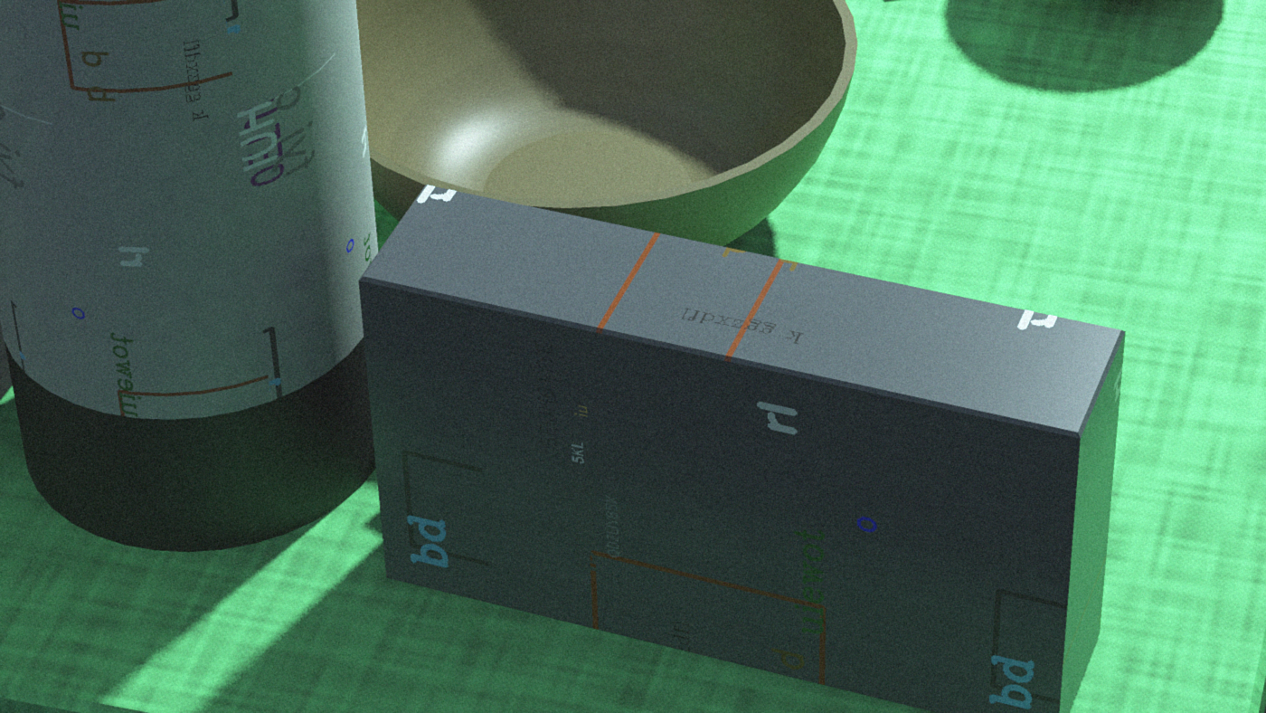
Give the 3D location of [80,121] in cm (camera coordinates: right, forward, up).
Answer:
(-11.5, 71.5, 4.9)

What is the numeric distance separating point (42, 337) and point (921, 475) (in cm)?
20.1

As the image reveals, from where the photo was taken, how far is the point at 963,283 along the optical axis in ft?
2.824

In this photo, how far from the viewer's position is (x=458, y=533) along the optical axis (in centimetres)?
76.3

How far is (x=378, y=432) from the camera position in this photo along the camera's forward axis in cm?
75.3

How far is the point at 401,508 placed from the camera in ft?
2.510

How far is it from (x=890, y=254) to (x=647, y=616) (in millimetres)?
153

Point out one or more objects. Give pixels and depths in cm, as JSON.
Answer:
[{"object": "bowl", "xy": [605, 104], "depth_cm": 91.5}]

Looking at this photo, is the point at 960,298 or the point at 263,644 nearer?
the point at 960,298

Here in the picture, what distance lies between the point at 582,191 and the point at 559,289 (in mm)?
169

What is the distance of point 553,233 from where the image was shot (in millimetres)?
736

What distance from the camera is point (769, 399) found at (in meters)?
0.705

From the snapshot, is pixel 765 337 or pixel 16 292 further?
pixel 16 292

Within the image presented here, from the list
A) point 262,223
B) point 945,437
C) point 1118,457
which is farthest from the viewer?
point 1118,457

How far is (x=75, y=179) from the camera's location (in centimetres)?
72.6

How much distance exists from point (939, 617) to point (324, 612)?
142mm

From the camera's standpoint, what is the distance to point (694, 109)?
907 millimetres

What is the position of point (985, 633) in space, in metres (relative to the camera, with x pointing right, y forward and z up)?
(0.074, 0.724, -0.058)
